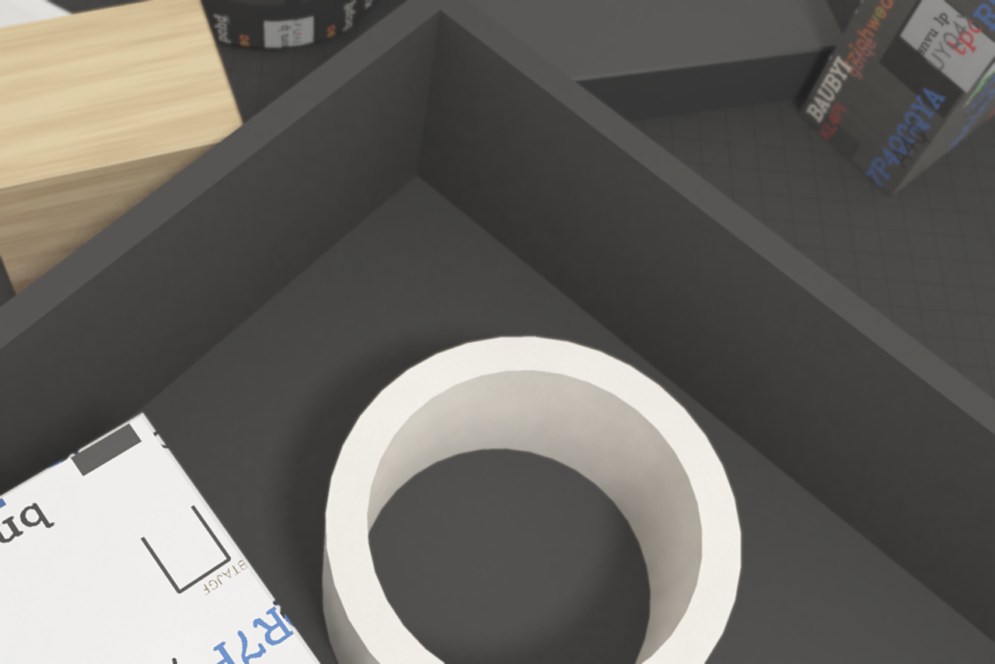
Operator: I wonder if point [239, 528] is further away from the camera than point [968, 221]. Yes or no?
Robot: no
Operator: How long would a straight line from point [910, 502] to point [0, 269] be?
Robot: 252mm
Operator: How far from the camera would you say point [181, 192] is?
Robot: 279mm
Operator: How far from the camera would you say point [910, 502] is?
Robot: 317mm
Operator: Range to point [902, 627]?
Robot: 331mm
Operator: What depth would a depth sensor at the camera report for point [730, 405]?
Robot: 344mm
